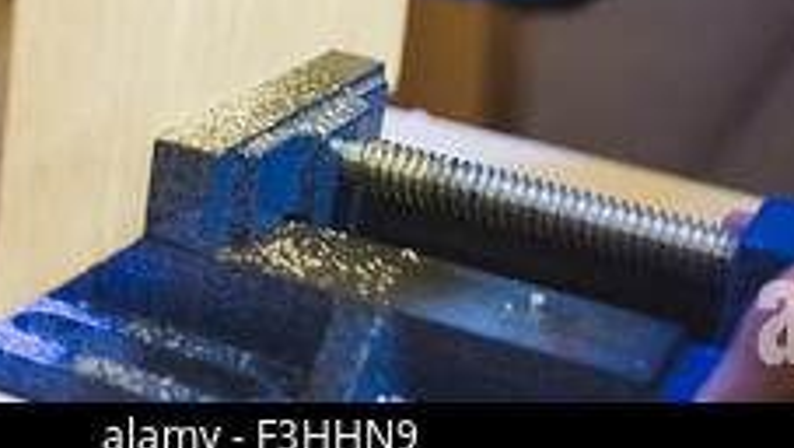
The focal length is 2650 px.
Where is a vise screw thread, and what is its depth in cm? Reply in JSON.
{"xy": [540, 211], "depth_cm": 63.4}
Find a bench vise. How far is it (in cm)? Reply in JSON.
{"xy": [379, 278], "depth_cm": 61.0}
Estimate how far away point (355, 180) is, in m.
0.649
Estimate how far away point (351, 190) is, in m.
0.652
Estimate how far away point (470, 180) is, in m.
0.638
